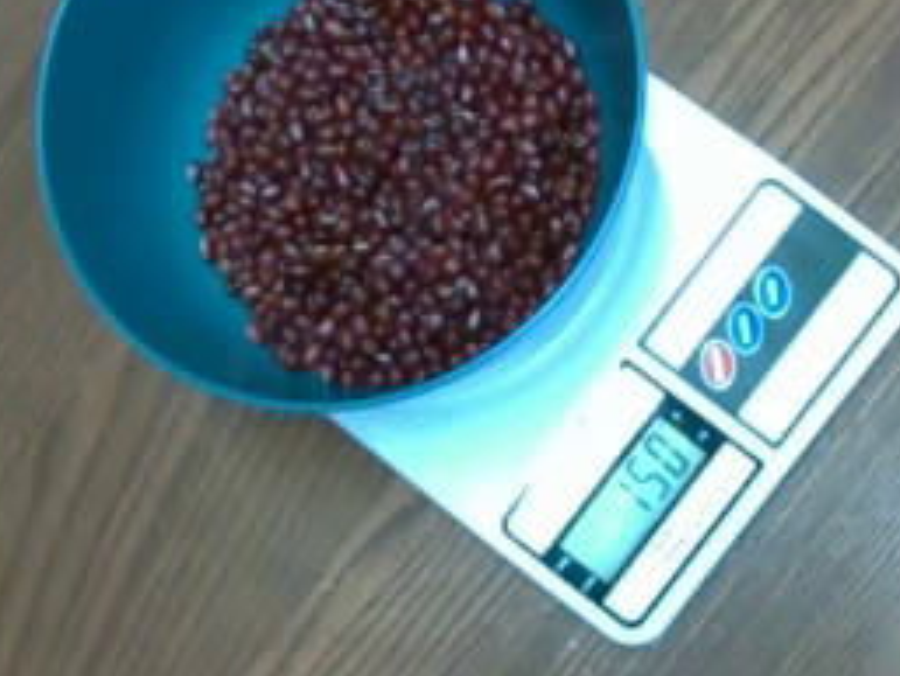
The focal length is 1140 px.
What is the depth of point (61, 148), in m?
0.310
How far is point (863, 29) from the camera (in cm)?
38.1
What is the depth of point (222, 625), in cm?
39.9
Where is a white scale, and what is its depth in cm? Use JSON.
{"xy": [607, 450], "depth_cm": 36.5}
